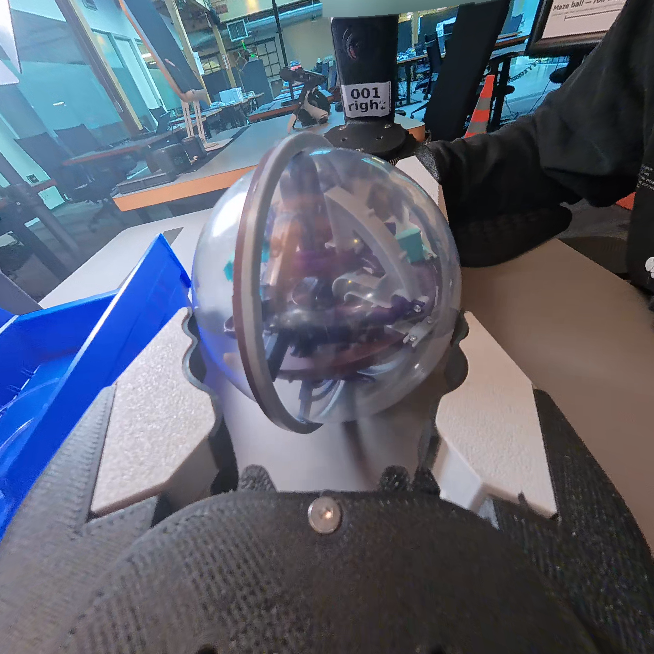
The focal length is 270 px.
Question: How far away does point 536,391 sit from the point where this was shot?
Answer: Looks like 0.082 meters.

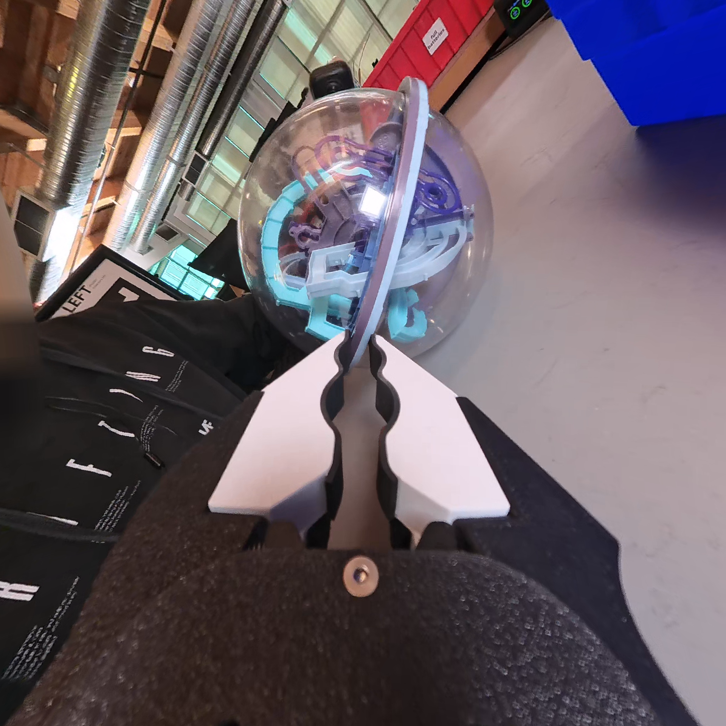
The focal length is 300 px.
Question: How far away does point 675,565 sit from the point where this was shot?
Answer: Looks like 0.084 meters.

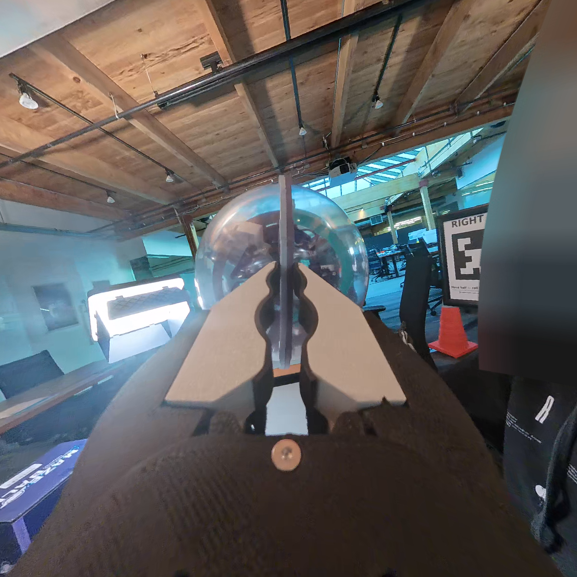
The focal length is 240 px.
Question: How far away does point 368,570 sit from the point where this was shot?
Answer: Looks like 0.037 meters.

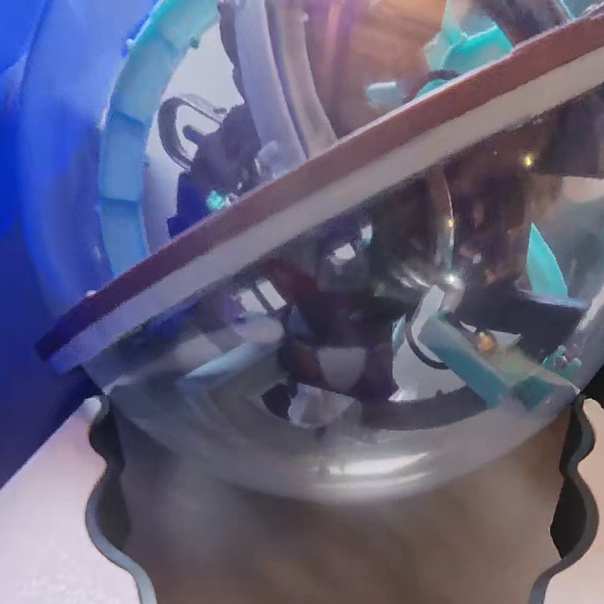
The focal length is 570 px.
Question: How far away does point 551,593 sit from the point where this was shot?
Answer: Looks like 0.068 meters.

